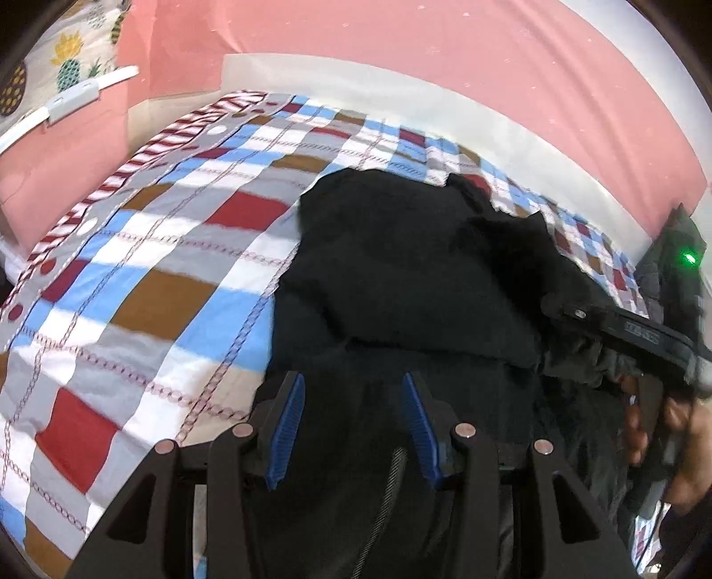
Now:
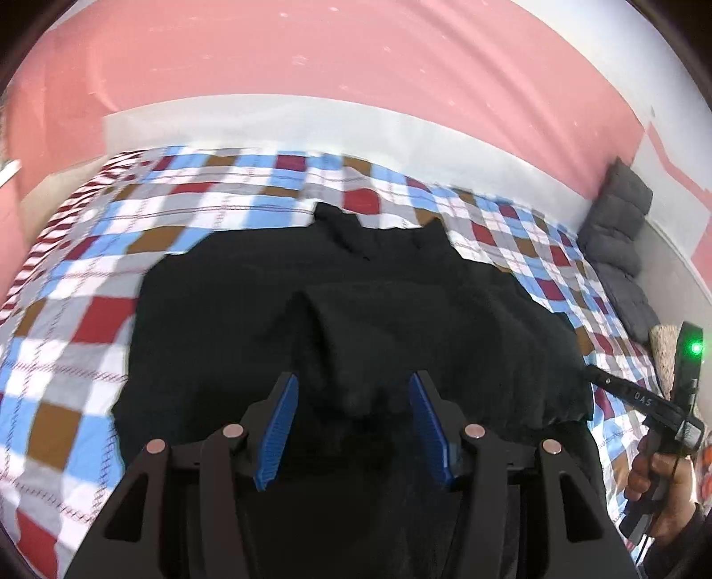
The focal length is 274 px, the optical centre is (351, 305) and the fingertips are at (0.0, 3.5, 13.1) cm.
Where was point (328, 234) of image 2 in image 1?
[464, 197]
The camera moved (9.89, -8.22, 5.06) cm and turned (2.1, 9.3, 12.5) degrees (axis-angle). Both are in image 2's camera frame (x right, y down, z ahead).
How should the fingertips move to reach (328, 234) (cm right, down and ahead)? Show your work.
In image 1: (464, 197)
Lens distortion: too large to triangulate
Depth by eye ≈ 33.4 cm
Right of the camera ≈ -3.0 cm
Down from the camera ≈ -8.9 cm
From the fingertips = (right, down, depth) - fingertips = (-3.0, -8.9, 33.4) - (0.0, 3.5, 13.1) = (-3.0, -12.4, 20.3) cm
Between the fingers? no
